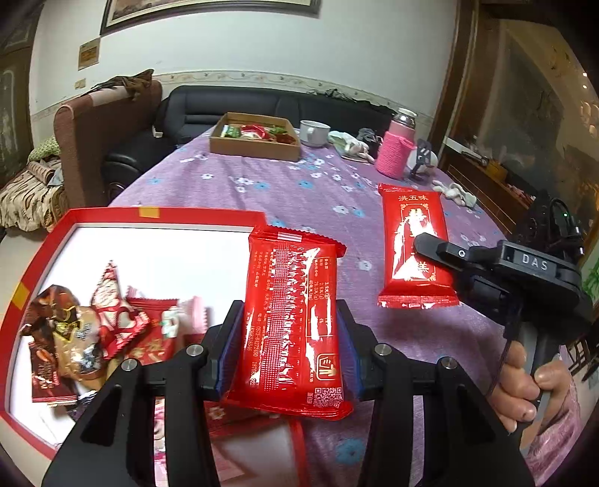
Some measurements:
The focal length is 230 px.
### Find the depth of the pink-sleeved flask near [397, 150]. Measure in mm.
483 millimeters.

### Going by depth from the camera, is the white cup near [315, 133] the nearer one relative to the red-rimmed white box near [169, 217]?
No.

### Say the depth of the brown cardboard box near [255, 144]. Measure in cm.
44.6 centimeters.

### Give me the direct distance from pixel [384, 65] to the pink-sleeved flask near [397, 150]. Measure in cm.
152.3 centimeters.

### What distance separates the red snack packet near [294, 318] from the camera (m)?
0.103 meters.

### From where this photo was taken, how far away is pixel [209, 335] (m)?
0.084 meters.

